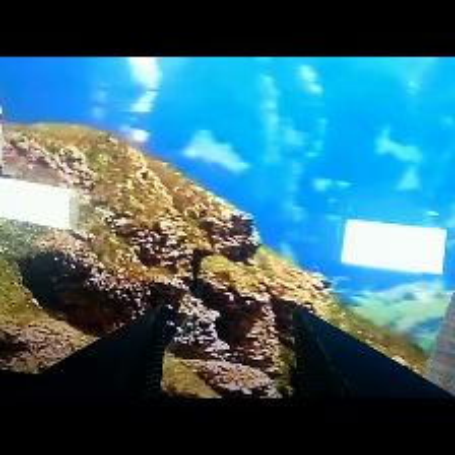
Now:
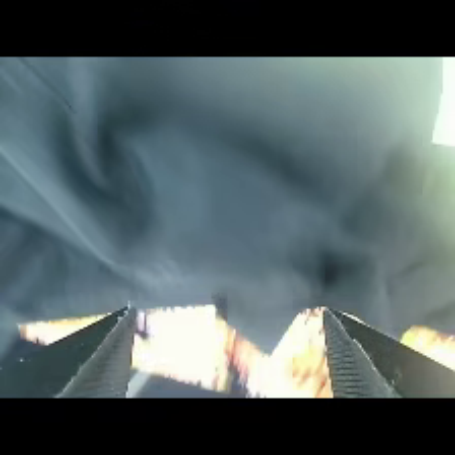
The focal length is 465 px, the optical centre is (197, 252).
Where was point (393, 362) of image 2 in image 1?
on the gripper
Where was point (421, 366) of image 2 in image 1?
on the gripper
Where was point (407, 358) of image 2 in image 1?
on the gripper
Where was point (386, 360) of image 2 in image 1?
on the gripper
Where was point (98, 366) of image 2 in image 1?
on the gripper
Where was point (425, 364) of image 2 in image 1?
on the gripper
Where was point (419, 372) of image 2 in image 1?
on the gripper
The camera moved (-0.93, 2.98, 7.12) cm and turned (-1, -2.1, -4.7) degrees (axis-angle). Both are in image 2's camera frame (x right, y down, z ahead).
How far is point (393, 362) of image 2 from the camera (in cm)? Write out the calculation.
Same point in image 1: it moves with the camera, so can't triangulate
Depth by eye ≈ 13.2 cm
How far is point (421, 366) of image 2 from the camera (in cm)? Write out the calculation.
Same point in image 1: it moves with the camera, so can't triangulate
Depth by eye ≈ 12.5 cm
